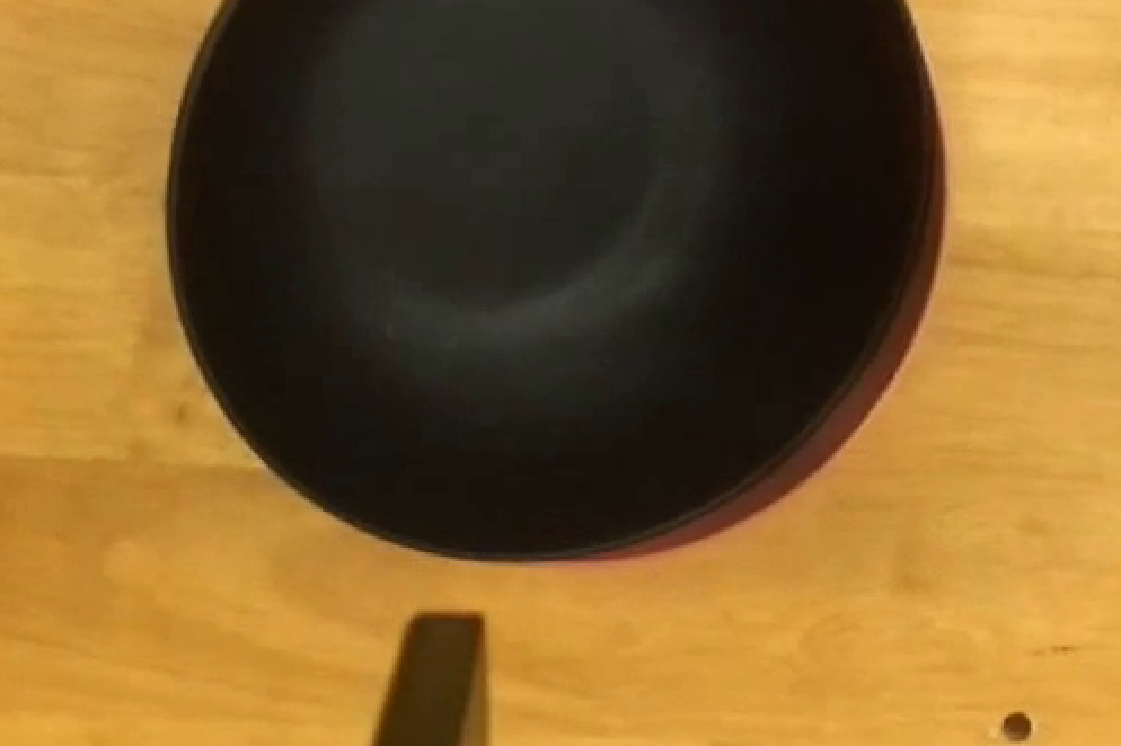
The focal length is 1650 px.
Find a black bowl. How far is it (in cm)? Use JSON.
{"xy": [555, 147], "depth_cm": 43.3}
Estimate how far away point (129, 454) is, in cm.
45.6
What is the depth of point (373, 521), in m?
0.395
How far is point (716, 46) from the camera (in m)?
0.426
